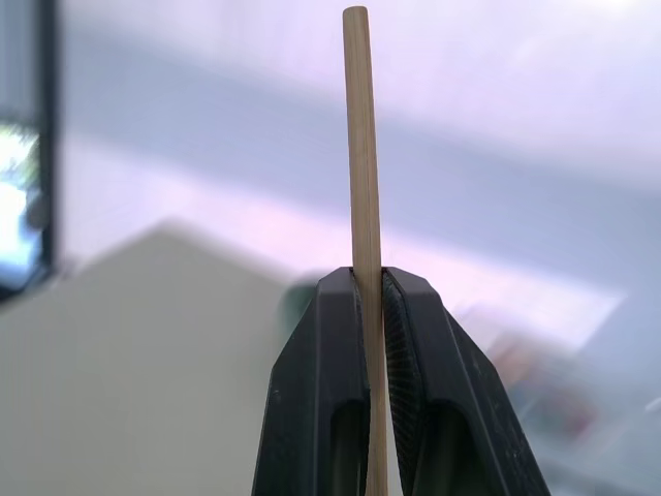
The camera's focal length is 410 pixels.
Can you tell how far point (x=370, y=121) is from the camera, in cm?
9.8 centimetres.
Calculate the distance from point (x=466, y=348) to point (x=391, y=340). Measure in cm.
1.6 centimetres.
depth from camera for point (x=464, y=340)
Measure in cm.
6.9 centimetres.
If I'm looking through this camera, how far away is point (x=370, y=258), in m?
0.095 metres.
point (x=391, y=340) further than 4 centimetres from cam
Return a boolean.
True
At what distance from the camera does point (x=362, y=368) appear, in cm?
6.2 centimetres.
